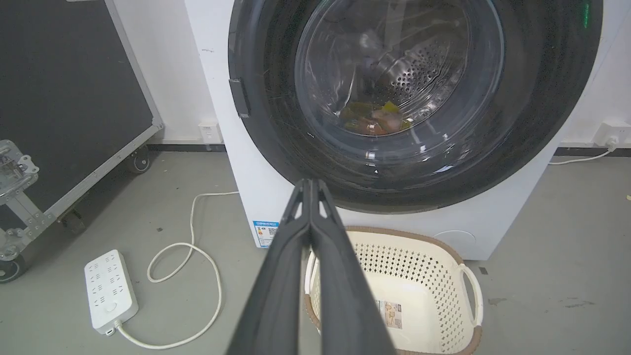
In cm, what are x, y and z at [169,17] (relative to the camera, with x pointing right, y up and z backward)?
(-51.6, 55.5, -84.8)

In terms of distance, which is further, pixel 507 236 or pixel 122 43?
pixel 122 43

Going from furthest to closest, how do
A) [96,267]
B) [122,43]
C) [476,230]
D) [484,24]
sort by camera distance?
[122,43]
[96,267]
[476,230]
[484,24]

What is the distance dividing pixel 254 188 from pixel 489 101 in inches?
18.16

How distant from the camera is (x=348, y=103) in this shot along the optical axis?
0.444 meters

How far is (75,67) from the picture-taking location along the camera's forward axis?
2.343 ft

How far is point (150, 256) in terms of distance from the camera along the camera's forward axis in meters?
0.727

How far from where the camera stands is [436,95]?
408 mm

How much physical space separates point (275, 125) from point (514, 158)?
385 millimetres

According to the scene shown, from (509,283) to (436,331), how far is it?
256mm

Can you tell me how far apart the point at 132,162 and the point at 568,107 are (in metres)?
1.365

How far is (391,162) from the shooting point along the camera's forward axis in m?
0.453

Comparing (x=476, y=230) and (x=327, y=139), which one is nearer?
(x=327, y=139)

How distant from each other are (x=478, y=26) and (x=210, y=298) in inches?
30.50

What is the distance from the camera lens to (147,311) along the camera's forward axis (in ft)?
1.931

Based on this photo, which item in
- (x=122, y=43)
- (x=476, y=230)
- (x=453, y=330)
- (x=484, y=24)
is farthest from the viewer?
(x=122, y=43)

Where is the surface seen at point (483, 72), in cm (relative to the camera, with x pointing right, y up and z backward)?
(26.0, 15.1, -35.9)

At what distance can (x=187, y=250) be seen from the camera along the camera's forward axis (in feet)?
2.400

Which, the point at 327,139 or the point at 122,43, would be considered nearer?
the point at 327,139

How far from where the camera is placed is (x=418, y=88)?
0.409 meters

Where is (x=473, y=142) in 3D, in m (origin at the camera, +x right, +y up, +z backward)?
(0.257, 0.047, -0.381)

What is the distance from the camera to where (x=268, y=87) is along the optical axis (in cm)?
38.4

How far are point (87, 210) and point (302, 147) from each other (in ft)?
3.315
